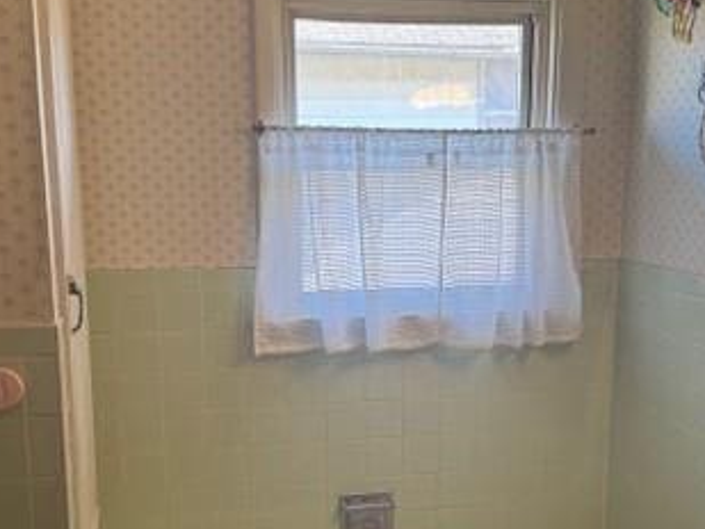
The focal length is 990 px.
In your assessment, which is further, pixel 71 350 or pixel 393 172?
pixel 393 172

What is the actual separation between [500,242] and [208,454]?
104 cm

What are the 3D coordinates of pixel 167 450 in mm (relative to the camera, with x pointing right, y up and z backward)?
(-526, -530, -2796)

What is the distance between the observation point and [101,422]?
2.75 metres

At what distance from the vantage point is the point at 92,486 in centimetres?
256

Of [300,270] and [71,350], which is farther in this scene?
[300,270]

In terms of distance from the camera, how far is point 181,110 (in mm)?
2708

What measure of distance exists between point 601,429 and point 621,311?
38cm

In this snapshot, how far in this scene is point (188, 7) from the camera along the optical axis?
2.68 meters

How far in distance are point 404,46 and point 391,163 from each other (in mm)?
352

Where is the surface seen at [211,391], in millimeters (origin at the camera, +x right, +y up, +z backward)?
(-401, -360, -2800)

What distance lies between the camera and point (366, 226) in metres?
2.77

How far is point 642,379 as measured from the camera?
9.41 ft

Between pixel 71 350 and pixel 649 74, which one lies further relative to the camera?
pixel 649 74

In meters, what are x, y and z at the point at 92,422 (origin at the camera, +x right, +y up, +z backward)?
(-0.70, -0.43, -2.67)

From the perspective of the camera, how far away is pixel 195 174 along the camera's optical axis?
108 inches

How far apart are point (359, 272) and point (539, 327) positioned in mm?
571

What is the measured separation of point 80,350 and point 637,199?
5.33 feet

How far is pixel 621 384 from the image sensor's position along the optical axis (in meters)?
3.00

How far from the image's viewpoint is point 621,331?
300 centimetres

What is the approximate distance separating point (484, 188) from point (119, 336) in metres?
1.10
